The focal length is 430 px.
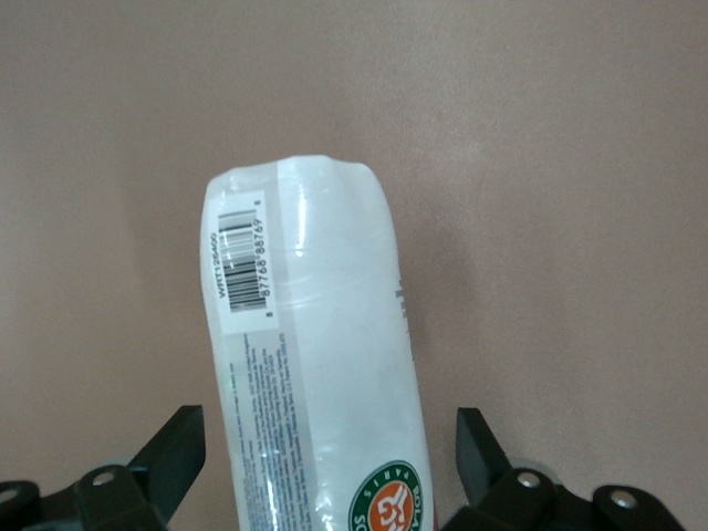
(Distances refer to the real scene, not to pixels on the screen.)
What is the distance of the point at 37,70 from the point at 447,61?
8.34 inches

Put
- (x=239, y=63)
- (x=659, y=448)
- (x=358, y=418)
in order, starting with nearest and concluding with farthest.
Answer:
(x=358, y=418)
(x=659, y=448)
(x=239, y=63)

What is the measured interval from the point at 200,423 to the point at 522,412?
5.33 inches

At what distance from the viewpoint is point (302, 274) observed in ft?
0.426

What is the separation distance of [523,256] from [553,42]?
3.77 inches

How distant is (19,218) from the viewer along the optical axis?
0.225m

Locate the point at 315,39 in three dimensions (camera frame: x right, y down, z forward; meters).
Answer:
(-0.020, -0.110, 0.203)

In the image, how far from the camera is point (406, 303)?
0.648ft

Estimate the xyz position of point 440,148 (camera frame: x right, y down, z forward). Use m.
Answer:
(0.038, -0.055, 0.196)

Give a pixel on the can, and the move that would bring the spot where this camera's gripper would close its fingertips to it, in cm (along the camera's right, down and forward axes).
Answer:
(315, 364), offset (-0.2, -3.4, -3.4)

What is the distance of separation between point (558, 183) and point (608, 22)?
7.3cm

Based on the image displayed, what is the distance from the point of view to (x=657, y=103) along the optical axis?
7.20 inches

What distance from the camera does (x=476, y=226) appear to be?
0.193 metres

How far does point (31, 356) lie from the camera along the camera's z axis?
22.4cm

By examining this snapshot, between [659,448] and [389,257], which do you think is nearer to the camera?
[389,257]

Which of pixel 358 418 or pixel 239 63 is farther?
pixel 239 63

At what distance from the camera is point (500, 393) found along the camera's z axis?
19.2 cm

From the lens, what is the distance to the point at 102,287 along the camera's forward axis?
219 millimetres
